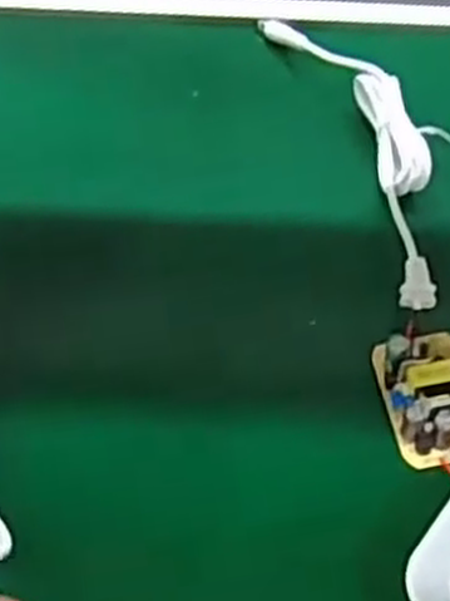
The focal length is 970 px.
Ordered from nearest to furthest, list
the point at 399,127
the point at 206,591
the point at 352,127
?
the point at 206,591, the point at 399,127, the point at 352,127

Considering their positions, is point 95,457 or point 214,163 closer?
point 95,457

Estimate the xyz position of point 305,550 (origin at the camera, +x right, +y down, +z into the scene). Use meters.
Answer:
(0.035, 0.109, 0.417)

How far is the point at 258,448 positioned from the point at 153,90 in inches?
8.98

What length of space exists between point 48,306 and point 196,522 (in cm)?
16.9

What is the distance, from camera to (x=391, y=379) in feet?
1.357

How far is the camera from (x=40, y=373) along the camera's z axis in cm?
53.1

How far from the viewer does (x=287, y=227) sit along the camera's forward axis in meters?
0.548

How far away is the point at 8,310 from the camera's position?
52.7 centimetres

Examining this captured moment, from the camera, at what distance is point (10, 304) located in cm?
52.8

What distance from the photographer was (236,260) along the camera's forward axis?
0.552 m

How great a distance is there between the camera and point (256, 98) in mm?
558

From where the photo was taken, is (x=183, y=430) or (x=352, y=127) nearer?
(x=183, y=430)

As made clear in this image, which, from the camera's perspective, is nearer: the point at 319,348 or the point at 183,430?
the point at 183,430

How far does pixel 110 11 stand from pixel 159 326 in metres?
0.184

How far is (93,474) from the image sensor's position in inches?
16.73

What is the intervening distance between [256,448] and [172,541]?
0.186 feet

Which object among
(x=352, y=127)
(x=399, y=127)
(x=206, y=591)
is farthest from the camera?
(x=352, y=127)

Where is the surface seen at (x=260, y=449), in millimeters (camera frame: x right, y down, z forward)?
(16, 68, 440)

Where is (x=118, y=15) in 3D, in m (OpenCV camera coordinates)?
(-0.061, -0.163, 0.575)

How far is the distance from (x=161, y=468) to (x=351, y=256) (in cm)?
17.9

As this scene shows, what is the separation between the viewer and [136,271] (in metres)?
0.548

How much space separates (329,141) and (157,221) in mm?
105
